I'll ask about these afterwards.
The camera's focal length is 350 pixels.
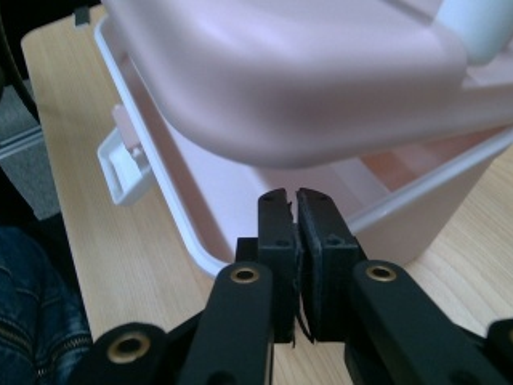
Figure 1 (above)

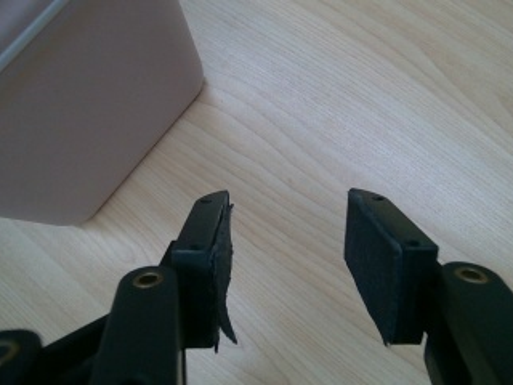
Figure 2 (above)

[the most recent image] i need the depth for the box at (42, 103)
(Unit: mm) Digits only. 142
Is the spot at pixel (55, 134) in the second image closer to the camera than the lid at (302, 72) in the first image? no
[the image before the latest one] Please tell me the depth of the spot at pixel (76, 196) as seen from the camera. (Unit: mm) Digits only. 318
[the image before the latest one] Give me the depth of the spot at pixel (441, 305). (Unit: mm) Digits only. 227
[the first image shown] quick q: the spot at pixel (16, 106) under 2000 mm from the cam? yes
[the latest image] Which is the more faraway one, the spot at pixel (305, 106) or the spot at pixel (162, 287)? spot at pixel (305, 106)
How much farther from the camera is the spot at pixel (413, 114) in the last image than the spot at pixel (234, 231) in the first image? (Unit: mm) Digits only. 71
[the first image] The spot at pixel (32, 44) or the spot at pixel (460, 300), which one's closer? spot at pixel (460, 300)
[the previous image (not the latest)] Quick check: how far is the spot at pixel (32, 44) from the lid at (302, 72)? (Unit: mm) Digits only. 529
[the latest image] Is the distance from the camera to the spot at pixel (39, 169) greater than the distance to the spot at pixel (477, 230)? no
